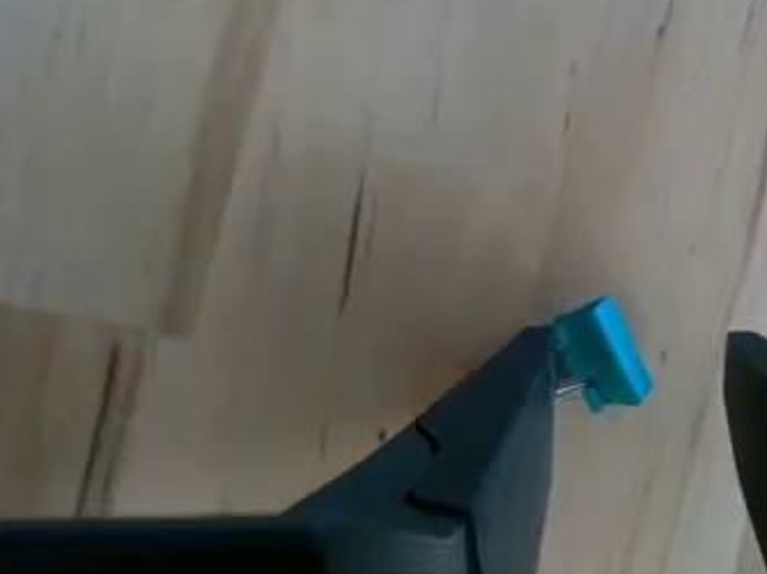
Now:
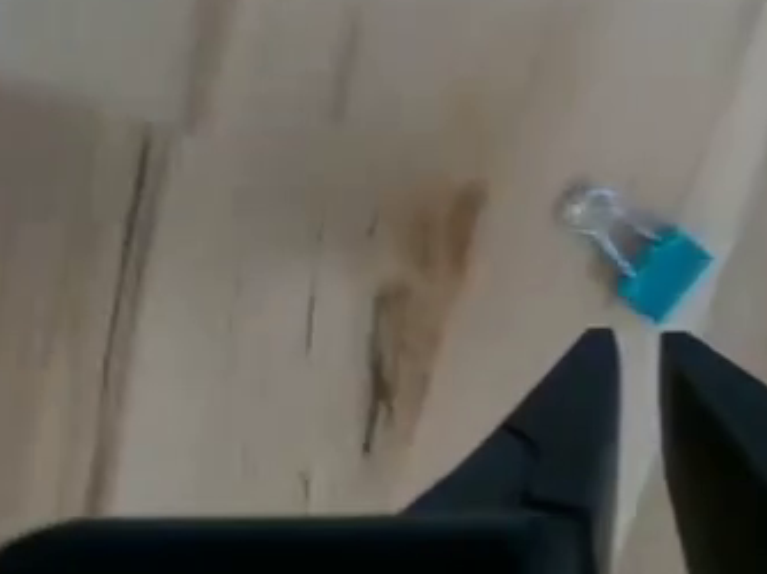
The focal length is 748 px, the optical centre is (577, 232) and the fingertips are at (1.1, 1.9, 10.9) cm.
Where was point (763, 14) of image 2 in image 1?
out of view
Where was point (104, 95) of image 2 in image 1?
[65, 305]
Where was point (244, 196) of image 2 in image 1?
[234, 400]
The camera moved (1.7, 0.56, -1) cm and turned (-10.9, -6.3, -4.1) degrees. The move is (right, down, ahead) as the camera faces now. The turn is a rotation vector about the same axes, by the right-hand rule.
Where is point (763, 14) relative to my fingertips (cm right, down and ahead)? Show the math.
Match in image 1: out of view, so can't triangulate
Depth by eye ≈ 12.7 cm
Right of the camera = (x - centre x) × depth / focal length = (763 - 577) × 12.7 / 748 = 3.2 cm
Down from the camera = (y - centre y) × depth / focal length = (14 - 232) × 12.7 / 748 = -3.7 cm
Offset = (right, down, depth) - fingertips = (3.2, -3.7, 12.7) - (1.1, 1.9, 10.9) = (2.1, -5.6, 1.8) cm
Is that point where the fingertips would close? no
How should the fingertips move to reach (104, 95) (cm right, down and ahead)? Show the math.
Match in image 1: (65, 305)
Lens distortion: small
Without the rotation = (65, 305) rotated by (10.9, 6.3, 4.1) degrees = (177, 130)
Disparity in x = 177 - 104 = 73 px
Pixels from centre = 177 - 577 = -400 px
Depth = (focal length × move right - pixels from centre × move ahead) / disparity = (748 × 1.7 - (-400) × (-1)) / 73 = (1271.6 - 400) / 73 = 871.6 / 73 = 11.9 cm
Right of the camera = (x - centre x) × depth / focal length = (104 - 577) × 11.9 / 748 = -7.5 cm
Down from the camera = (y - centre y) × depth / focal length = (95 - 232) × 11.9 / 748 = -2.2 cm
Offset = (right, down, depth) - fingertips = (-7.5, -2.2, 11.9) - (1.1, 1.9, 10.9) = (-8.6, -4.1, 1.0) cm
Is that point where the fingertips would close? no
